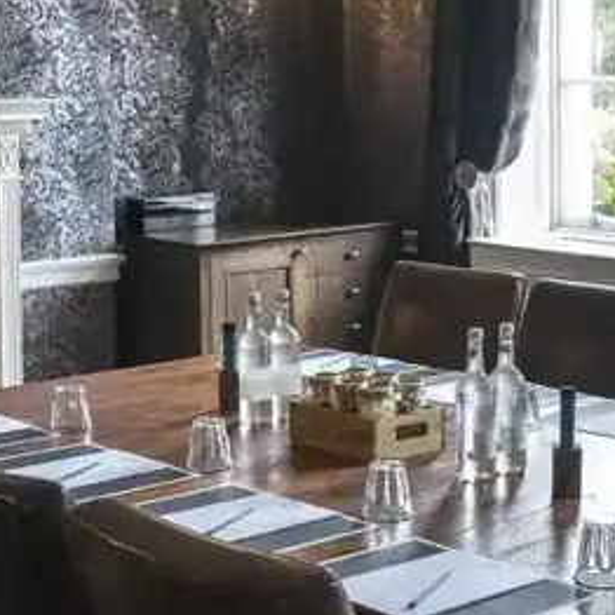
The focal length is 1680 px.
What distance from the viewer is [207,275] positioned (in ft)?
18.3

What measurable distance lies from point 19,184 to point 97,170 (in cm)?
38

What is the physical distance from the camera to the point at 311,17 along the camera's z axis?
634cm

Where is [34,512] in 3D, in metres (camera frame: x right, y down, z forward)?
(-0.35, 0.26, 2.23)

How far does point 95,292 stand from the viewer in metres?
5.86

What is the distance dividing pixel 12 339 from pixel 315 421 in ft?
8.63

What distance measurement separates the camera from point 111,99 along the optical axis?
19.1 ft

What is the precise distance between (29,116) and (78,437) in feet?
7.84

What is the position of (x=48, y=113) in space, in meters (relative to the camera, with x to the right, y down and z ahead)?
(-0.85, -0.64, 5.56)

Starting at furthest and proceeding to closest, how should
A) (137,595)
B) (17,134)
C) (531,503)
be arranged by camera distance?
(17,134)
(531,503)
(137,595)

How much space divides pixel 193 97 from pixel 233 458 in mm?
3211

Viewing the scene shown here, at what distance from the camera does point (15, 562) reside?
7.44ft

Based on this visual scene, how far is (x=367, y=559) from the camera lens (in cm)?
243

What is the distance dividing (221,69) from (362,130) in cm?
62

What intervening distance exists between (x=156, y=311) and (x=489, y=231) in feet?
3.95

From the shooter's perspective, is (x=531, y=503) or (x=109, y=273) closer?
(x=531, y=503)

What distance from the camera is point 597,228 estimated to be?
5.85 m

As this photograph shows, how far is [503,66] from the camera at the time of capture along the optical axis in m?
5.62

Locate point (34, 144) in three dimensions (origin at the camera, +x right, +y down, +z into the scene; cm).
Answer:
(-91, -54, 563)

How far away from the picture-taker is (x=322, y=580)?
1820 mm

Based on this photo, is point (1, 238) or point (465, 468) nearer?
point (465, 468)

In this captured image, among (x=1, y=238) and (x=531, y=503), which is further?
(x=1, y=238)

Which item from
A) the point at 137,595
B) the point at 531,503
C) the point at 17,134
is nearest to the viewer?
the point at 137,595
